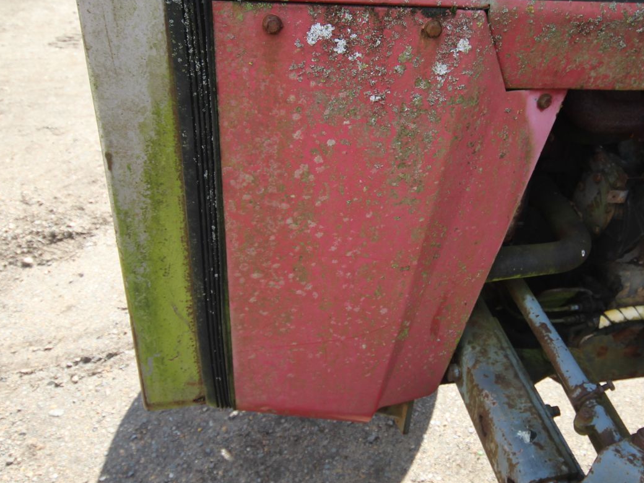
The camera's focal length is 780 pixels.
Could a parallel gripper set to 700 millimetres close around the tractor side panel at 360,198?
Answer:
yep
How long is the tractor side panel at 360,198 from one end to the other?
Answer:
448 millimetres
